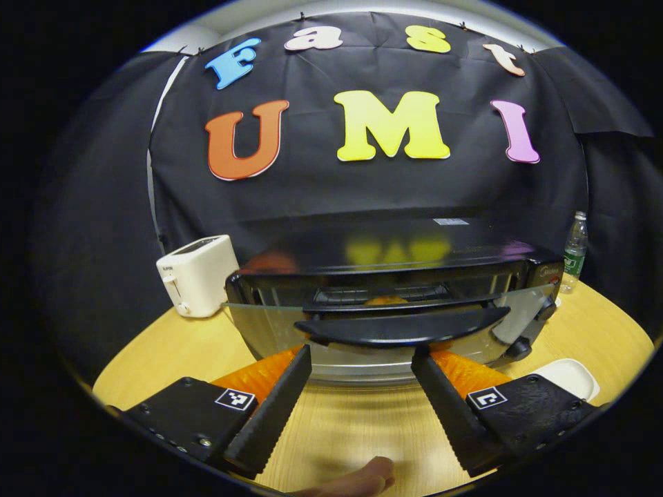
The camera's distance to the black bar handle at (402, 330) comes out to 0.107 m.
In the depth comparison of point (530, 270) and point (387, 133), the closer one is point (530, 270).
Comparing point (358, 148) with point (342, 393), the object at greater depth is point (358, 148).
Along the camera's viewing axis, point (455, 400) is 0.060 m out.
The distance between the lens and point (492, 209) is 0.529 m.
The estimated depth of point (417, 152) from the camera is 0.521 m.
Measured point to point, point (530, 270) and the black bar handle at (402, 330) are 0.130 m apart.
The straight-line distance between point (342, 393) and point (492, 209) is 0.662 m.
